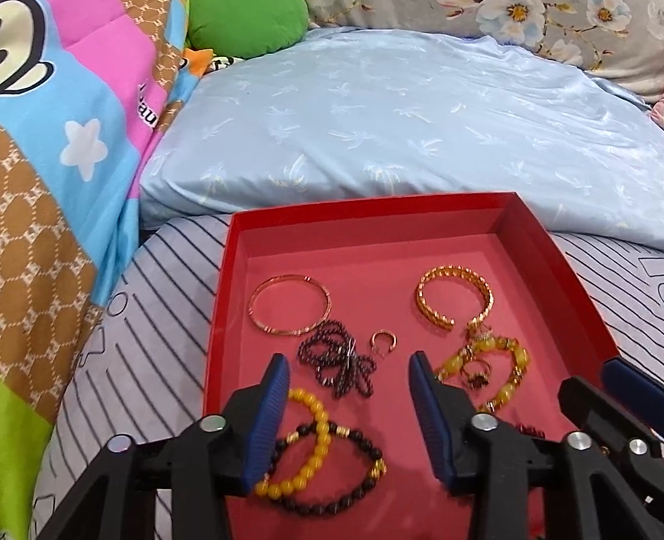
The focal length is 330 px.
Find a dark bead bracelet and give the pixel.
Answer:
(358, 493)

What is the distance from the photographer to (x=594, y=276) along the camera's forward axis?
240 millimetres

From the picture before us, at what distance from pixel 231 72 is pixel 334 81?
255 millimetres

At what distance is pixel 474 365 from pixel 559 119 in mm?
472

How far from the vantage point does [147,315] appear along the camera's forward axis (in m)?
0.241

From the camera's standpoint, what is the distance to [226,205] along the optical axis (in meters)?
0.318

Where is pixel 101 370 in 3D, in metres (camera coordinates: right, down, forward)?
(-0.183, 0.078, 0.205)

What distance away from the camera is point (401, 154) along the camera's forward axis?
1.024 ft

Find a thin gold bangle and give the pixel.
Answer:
(289, 305)

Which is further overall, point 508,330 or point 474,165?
point 474,165

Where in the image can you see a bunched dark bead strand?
[339,357]

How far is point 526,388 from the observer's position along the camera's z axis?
18.3cm

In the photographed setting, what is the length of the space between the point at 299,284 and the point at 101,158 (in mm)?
240

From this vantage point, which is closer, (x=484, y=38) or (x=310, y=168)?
(x=310, y=168)

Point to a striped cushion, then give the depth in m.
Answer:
(144, 355), 0.217 m

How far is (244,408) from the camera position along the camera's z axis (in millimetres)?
86

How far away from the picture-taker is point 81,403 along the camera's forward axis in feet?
0.606

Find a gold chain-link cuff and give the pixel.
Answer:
(455, 298)

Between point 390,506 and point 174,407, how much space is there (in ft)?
0.491

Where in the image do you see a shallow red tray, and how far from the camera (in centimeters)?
(583,295), 17.5 centimeters

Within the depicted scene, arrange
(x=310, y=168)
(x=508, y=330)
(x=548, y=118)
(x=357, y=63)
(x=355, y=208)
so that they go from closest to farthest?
(x=508, y=330), (x=355, y=208), (x=310, y=168), (x=548, y=118), (x=357, y=63)

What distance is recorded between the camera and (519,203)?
24.3 centimetres

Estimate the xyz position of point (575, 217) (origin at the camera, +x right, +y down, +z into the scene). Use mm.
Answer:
(246, -54, 266)
